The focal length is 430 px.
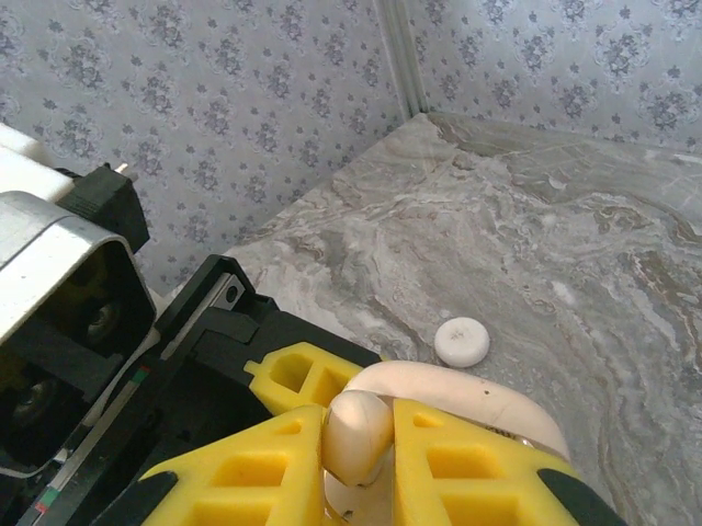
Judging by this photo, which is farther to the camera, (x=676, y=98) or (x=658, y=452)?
(x=676, y=98)

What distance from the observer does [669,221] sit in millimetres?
431

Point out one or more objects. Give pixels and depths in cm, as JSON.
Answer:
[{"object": "round cream disc", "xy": [462, 342], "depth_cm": 38.2}]

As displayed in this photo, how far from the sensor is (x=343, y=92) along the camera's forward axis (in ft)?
2.459

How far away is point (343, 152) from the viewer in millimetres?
796

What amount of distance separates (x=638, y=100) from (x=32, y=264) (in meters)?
0.646

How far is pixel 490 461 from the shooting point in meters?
0.069

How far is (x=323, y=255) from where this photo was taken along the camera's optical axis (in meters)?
0.574

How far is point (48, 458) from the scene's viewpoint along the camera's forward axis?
0.294 ft

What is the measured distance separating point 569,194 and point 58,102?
626 millimetres

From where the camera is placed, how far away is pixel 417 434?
0.245 ft

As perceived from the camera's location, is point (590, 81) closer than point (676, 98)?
No

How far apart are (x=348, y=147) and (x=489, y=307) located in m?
0.476

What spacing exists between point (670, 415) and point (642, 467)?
46 millimetres

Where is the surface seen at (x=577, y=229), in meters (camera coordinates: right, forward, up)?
(0.244, 0.463, 0.037)

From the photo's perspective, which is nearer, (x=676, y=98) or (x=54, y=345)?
(x=54, y=345)

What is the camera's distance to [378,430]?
8.4 cm

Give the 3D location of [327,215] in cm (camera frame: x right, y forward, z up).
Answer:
(-3.8, 64.3, 7.2)
